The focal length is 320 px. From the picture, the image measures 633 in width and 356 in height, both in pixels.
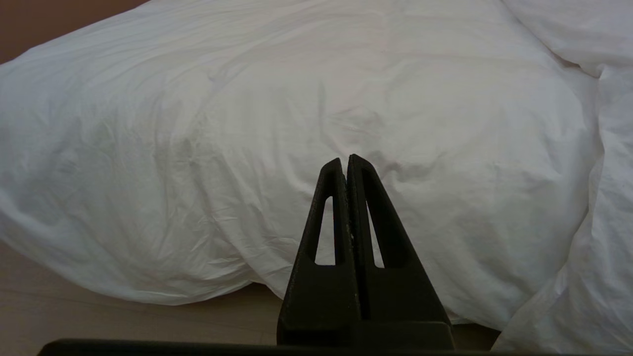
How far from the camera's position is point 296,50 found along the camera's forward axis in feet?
2.057

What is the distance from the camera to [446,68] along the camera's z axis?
0.555 meters

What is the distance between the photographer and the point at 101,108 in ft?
1.810

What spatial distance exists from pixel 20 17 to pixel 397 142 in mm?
1632

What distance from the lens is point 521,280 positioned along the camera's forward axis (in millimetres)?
489

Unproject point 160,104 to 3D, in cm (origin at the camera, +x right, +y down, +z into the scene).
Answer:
(-26.4, -13.2, 54.1)

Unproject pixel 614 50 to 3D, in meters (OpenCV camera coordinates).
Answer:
(0.450, -0.201, 0.490)

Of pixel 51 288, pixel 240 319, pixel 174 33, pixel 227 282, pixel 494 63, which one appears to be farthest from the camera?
pixel 51 288

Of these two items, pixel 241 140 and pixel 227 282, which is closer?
pixel 241 140

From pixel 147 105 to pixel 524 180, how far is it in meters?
0.597

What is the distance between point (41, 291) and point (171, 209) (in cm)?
69.0

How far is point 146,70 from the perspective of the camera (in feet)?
1.923

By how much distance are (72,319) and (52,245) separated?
13.08 inches

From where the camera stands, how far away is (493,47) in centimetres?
64.8

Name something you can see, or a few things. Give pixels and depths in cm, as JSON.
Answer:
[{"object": "duvet", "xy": [277, 123], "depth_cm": 50.9}]

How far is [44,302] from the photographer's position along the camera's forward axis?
2.894 ft

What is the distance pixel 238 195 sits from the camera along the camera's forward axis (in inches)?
19.89

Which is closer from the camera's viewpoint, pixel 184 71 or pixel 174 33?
pixel 184 71
